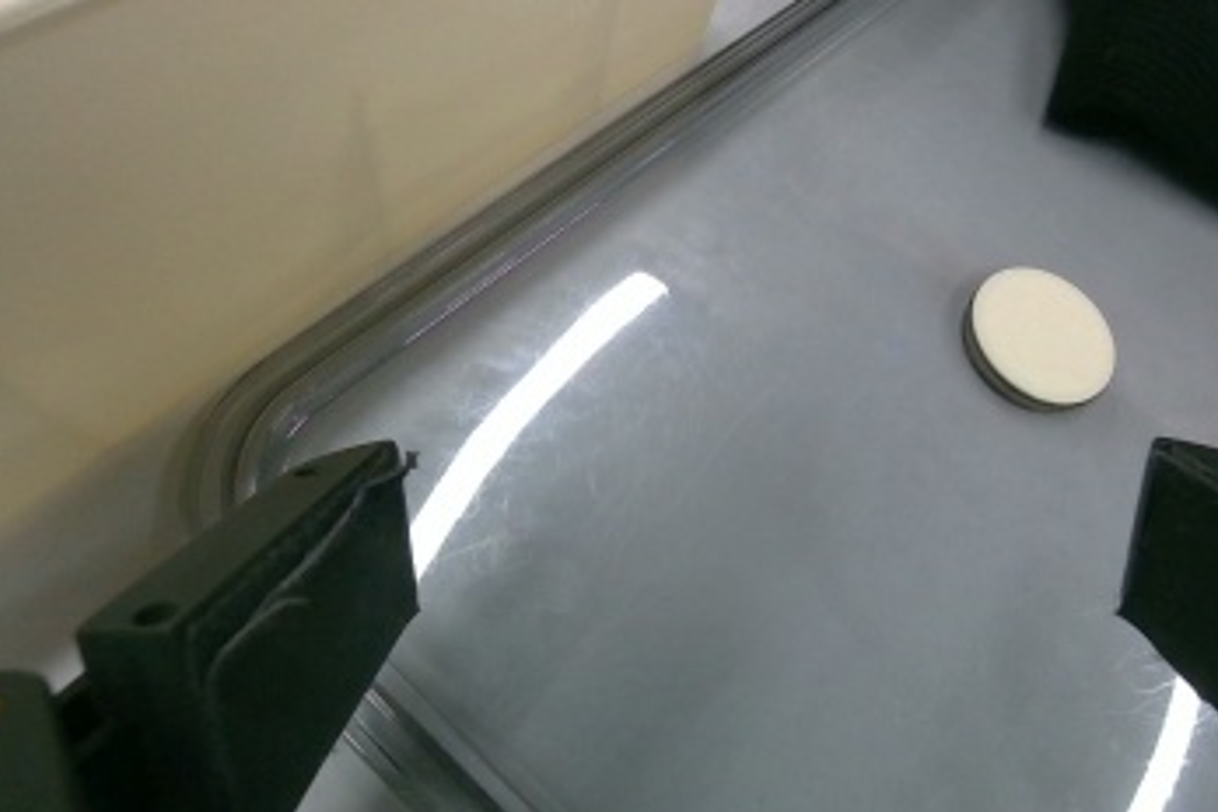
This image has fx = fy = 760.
To grasp the white disc, what opening width is needed? In centimeters, please. Format: JSON
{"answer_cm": 3.6}
